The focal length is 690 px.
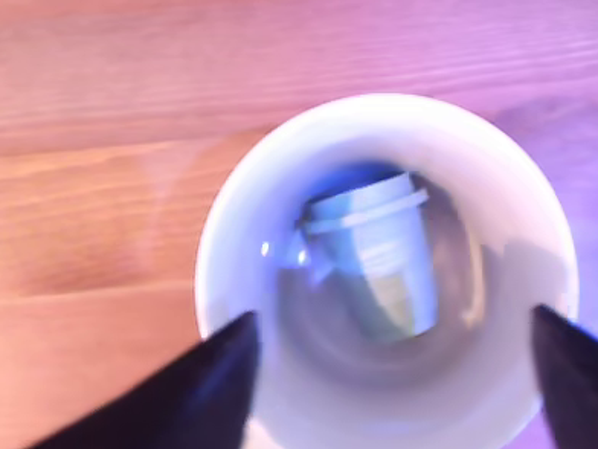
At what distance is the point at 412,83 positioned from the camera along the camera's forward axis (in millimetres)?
232

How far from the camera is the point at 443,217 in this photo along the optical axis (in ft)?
0.678

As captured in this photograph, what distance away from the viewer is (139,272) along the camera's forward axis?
0.235 m

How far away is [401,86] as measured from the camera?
23.2 centimetres

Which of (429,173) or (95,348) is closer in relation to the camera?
(429,173)

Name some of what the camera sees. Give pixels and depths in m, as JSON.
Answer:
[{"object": "coffee cup", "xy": [386, 287], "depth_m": 0.189}]

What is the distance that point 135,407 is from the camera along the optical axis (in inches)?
3.90

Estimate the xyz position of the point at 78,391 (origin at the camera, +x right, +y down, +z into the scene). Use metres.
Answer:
(-0.070, 0.053, 0.234)

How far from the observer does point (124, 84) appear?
9.48 inches

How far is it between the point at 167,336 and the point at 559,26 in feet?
0.550

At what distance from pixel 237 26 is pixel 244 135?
3.9 centimetres

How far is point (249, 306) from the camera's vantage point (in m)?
0.162

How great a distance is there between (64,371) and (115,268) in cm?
3.6

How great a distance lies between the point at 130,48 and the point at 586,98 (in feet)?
0.515

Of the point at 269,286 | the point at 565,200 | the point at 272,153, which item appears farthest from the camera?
the point at 565,200

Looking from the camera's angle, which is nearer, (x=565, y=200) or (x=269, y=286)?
(x=269, y=286)

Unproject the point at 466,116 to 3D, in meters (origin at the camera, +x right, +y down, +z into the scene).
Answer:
(0.037, -0.024, 0.149)

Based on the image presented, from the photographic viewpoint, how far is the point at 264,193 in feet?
0.531
